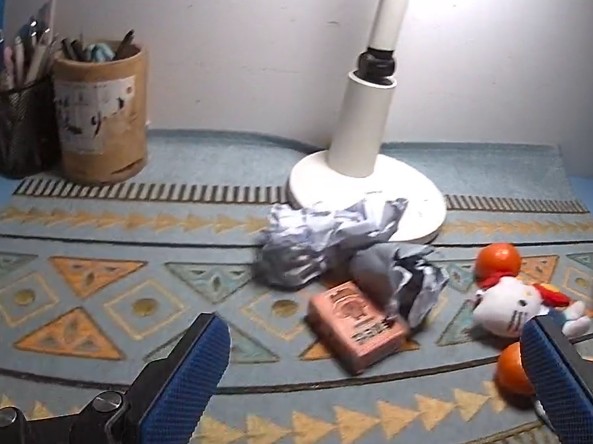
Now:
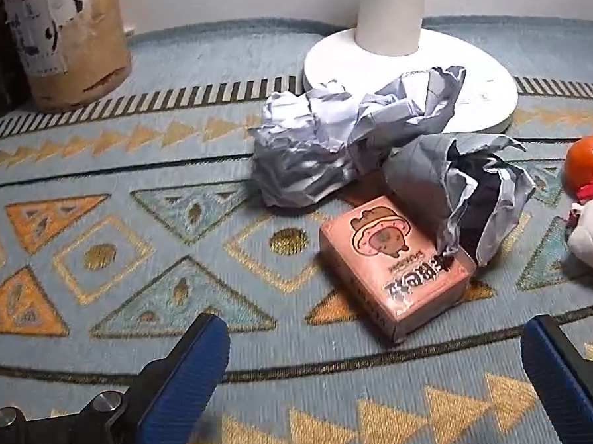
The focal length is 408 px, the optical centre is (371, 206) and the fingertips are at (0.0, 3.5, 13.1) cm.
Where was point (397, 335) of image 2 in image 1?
[359, 368]
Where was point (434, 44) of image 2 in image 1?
[387, 168]
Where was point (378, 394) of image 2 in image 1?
[347, 403]
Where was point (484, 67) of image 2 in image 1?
[423, 188]
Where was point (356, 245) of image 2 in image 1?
[332, 311]
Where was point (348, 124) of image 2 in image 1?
[328, 232]
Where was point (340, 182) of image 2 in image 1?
[319, 271]
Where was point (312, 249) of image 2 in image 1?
[301, 313]
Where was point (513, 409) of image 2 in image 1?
[435, 416]
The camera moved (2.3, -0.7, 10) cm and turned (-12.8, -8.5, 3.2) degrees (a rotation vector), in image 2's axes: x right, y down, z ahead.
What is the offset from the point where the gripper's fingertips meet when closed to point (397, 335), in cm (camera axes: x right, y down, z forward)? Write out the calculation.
Same point in image 1: (359, 368)
Lens distortion: too large to triangulate
Depth by eye ≈ 15.5 cm
Right of the camera ≈ 1.0 cm
Down from the camera ≈ 5.1 cm
From the fingertips = (right, down, depth) - fingertips = (1.0, 5.1, 15.5) - (0.0, 3.5, 13.1) = (1.0, 1.6, 2.4) cm
Would closing now pinch that exact spot? no
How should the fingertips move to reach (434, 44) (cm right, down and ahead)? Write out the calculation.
Same point in image 1: (387, 168)
Lens distortion: too large to triangulate
Depth by eye ≈ 31.3 cm
Right of the camera ≈ 5.2 cm
Down from the camera ≈ -13.3 cm
From the fingertips = (right, down, depth) - fingertips = (5.2, -13.3, 31.3) - (0.0, 3.5, 13.1) = (5.2, -16.8, 18.2) cm
Would closing now pinch that exact spot? no
